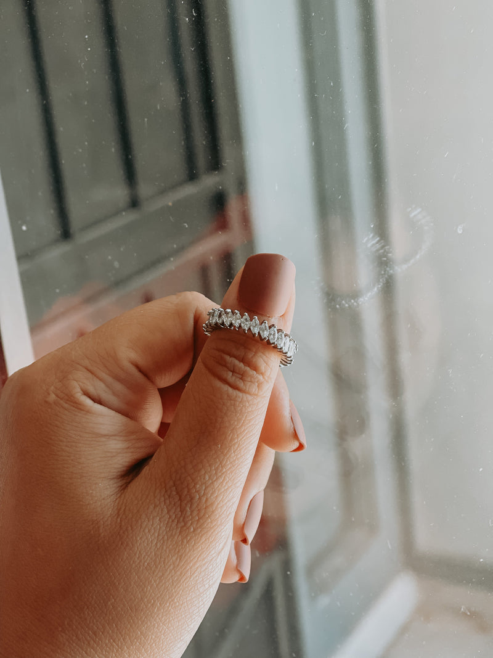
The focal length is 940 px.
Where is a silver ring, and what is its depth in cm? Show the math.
Pixel: (254, 330)
Endpoints: (207, 312), (297, 349)
Size in the image = √((297 - 207)² + (349 - 312)²) = 97 px
Real size ≈ 2.2 cm
Distance = focal length · real size / size in the image = 940 · 2.2 / 97 = 21.3 cm
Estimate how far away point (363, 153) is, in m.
0.280
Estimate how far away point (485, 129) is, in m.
0.266
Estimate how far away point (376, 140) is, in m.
0.278
